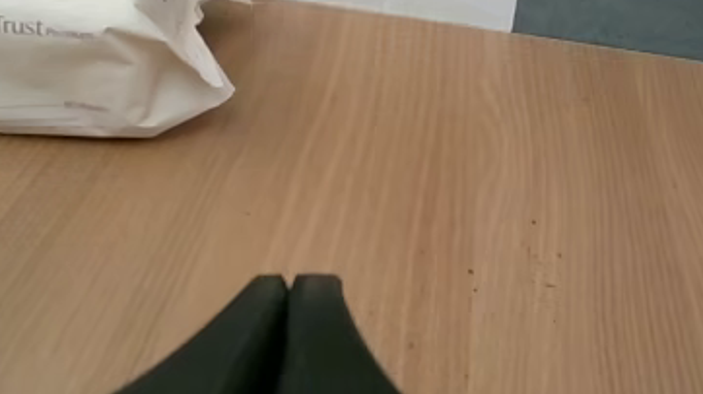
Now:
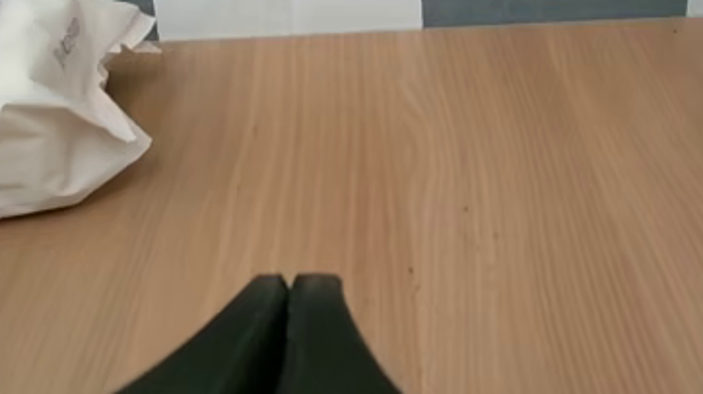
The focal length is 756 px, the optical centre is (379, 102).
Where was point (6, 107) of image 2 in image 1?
[108, 30]
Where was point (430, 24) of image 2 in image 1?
[519, 29]
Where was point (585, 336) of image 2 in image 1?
[637, 374]
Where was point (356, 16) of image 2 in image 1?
[447, 7]
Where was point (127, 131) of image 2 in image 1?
[215, 76]
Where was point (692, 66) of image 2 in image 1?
out of view
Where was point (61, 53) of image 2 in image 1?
out of view
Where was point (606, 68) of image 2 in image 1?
[691, 110]
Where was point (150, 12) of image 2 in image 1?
out of view
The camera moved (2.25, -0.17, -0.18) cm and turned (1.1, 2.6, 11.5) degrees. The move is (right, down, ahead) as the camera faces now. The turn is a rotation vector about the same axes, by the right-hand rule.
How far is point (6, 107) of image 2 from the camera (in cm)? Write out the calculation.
Same point in image 1: (108, 30)
Lens distortion: small
With the camera's turn undone = (108, 30) rotated by (-1.1, -2.6, -11.5) degrees = (61, 103)
Shift in x = 61 - 6 = 55 px
Pixels from centre = 61 - 379 = -318 px
Depth = (focal length × move right - pixels from centre × move ahead) / shift = (756 × 2.25 - (-318) × (-0.18)) / 55 = (1701 - 57.24) / 55 = 1643.76 / 55 = 29.9 cm
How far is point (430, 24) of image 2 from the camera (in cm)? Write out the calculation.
Same point in image 1: (519, 29)
Lens distortion: small
With the camera's turn undone = (519, 29) rotated by (-1.1, -2.6, -11.5) degrees = (468, 21)
Shift in x = 468 - 430 = 38 px
Pixels from centre = 468 - 379 = 89 px
Depth = (focal length × move right - pixels from centre × move ahead) / shift = (756 × 2.25 - 89 × (-0.18)) / 38 = (1701 - (-16.02)) / 38 = 1717.02 / 38 = 45.2 cm
